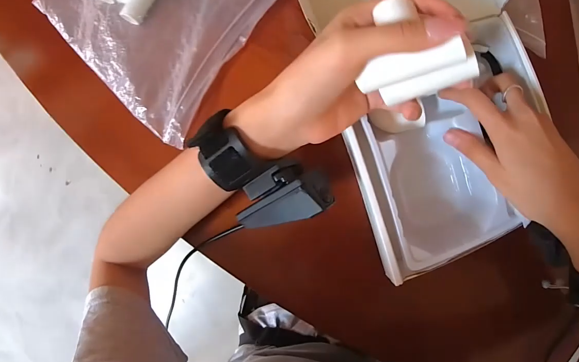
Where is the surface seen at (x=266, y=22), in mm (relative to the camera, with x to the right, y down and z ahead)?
(-21, -147, 269)

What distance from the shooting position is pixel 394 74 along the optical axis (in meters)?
0.153

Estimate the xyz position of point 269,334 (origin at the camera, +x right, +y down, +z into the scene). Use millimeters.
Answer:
(-27, 214, 406)

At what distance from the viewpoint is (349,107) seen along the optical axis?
19.4cm

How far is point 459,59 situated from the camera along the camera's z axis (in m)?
0.133

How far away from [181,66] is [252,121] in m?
0.134

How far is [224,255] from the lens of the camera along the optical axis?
0.913ft

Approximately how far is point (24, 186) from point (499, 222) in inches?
67.42

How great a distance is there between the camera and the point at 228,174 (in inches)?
7.68

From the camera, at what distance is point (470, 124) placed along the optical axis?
204mm

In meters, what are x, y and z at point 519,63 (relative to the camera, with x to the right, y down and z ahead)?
(0.198, -0.092, 0.204)

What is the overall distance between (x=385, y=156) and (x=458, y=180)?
89 millimetres

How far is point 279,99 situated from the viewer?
6.59 inches

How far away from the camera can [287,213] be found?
0.214m

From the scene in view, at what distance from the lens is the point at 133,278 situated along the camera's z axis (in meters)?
0.241
